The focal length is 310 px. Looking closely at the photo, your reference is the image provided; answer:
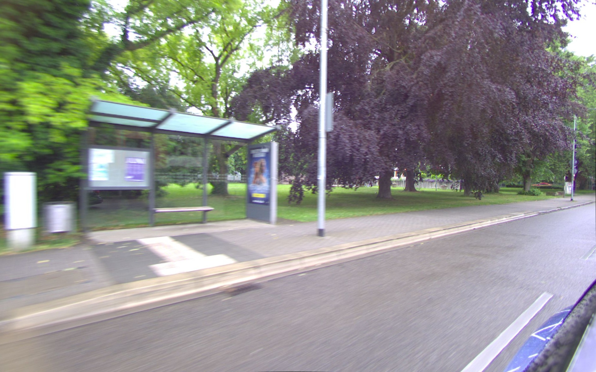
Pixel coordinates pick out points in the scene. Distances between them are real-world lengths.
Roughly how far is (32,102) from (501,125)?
1511cm

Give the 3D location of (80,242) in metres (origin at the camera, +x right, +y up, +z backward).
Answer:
(-4.26, -1.15, -6.15)

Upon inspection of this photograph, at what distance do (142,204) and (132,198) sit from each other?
2.75 feet

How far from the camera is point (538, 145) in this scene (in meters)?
18.3

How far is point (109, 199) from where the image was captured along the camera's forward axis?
11032mm

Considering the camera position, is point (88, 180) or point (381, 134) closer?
point (88, 180)

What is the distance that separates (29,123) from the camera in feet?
22.6

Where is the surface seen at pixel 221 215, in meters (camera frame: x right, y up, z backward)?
(-2.52, -1.10, -10.74)

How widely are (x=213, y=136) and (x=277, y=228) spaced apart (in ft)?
11.1

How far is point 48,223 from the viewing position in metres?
5.74

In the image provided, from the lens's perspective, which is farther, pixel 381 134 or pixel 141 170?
pixel 381 134

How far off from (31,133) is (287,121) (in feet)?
31.5

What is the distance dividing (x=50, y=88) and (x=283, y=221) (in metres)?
6.55

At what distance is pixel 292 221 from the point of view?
962 cm

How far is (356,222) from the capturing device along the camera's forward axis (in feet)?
32.3

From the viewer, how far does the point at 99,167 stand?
24.3 feet

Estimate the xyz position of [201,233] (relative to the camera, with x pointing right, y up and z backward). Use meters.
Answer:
(-2.20, -1.17, -7.31)

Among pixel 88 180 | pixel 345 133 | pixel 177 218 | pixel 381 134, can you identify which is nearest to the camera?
pixel 88 180

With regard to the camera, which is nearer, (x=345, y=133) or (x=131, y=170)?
(x=131, y=170)

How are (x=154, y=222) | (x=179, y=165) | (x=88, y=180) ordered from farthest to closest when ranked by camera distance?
1. (x=179, y=165)
2. (x=154, y=222)
3. (x=88, y=180)

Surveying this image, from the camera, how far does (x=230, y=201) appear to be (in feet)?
57.8

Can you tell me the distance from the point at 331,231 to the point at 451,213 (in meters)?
7.89

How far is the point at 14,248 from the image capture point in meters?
5.43
